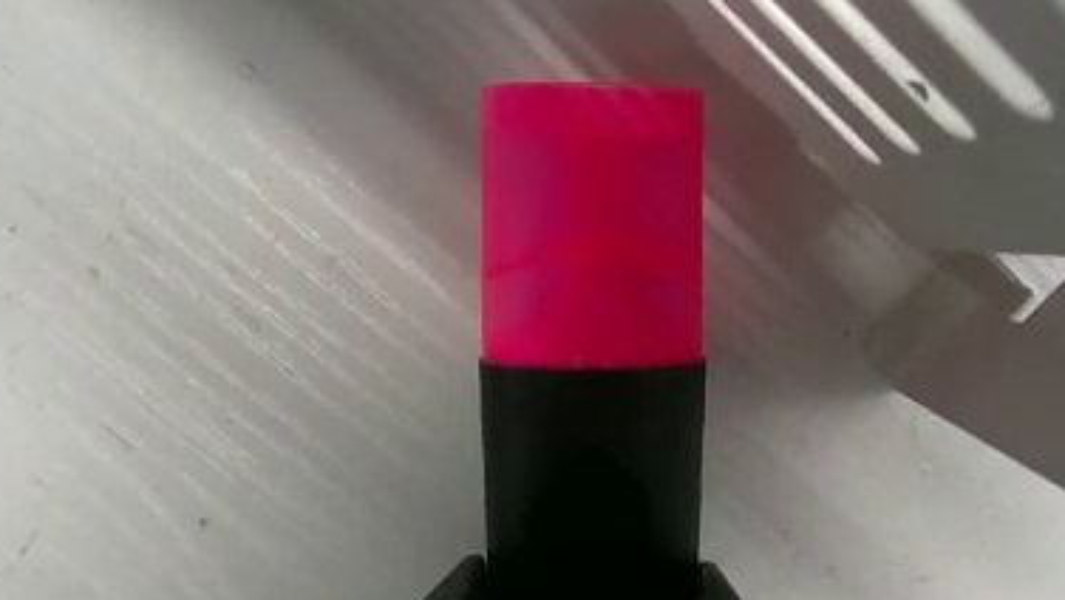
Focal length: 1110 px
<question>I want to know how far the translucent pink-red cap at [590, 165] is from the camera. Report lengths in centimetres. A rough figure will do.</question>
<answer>Roughly 12 centimetres.</answer>
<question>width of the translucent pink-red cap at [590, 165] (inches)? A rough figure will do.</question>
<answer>I'd estimate 1 inch.</answer>
